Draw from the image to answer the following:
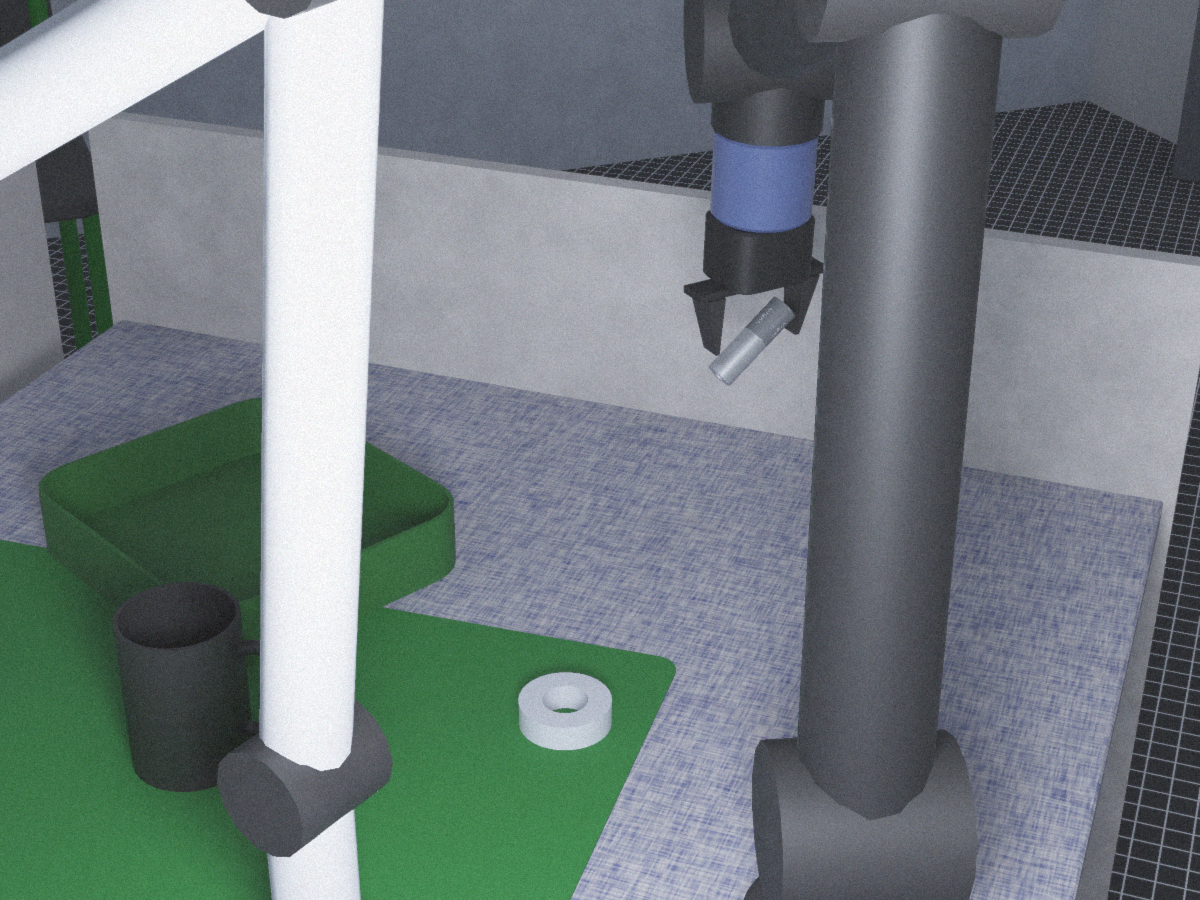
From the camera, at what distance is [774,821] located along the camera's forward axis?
1.027 meters

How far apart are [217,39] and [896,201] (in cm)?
31.2

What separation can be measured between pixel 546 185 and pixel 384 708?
0.552 m

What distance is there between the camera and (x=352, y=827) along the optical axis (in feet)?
3.352

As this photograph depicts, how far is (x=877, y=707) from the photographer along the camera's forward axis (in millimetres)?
979

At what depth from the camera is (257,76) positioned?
3.720m

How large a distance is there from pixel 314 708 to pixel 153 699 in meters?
0.291

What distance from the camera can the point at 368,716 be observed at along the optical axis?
3.318ft

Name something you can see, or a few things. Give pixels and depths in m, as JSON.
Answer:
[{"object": "battery", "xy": [751, 341], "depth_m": 1.342}, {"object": "mug", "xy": [183, 684], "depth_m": 1.202}]

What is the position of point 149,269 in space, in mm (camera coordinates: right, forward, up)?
(-450, 1870, 180)

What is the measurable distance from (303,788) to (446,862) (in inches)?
9.26

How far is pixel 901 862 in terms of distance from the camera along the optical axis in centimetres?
101.3

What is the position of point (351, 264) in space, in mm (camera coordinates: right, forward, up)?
(-110, 826, 82)

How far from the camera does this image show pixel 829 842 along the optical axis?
1007mm

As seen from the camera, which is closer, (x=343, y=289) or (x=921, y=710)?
(x=343, y=289)

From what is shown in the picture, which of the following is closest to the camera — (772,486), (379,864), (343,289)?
(343,289)

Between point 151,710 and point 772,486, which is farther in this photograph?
point 772,486

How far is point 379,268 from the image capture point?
1.771m
